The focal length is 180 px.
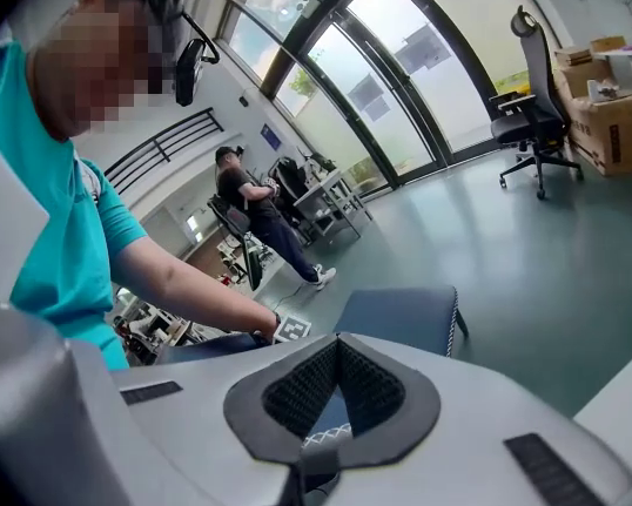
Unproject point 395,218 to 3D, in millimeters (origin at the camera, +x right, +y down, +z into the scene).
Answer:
(839, -363, 1755)

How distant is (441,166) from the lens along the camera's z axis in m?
1.706

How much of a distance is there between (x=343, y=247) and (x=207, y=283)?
189.3 cm

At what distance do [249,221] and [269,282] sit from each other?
2264 millimetres

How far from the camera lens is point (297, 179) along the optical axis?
108.64 inches

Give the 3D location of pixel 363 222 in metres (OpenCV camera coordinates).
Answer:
(0.627, -0.407, 2.281)

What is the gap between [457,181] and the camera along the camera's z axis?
1.366 m

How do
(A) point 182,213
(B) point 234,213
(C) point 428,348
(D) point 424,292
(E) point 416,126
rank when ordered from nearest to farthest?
(C) point 428,348 < (D) point 424,292 < (B) point 234,213 < (E) point 416,126 < (A) point 182,213

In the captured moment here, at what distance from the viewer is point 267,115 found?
2.337 metres

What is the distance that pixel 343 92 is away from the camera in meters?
1.764

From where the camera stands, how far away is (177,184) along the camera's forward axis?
252.8cm

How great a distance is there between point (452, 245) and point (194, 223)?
5.313 m

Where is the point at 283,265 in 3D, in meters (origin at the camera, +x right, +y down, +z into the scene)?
(-0.662, 0.265, 3.651)

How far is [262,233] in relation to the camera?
4.648ft

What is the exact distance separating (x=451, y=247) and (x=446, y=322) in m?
0.873

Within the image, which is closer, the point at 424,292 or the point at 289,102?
the point at 424,292

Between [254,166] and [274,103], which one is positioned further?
[254,166]

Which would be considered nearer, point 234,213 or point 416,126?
point 234,213

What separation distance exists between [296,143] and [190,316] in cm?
290.5

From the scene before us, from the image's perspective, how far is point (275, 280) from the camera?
3301 millimetres

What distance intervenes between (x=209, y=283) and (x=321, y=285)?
1474mm

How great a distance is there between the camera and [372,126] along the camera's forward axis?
190.2cm

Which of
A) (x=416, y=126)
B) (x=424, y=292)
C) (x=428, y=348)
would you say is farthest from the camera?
(x=416, y=126)
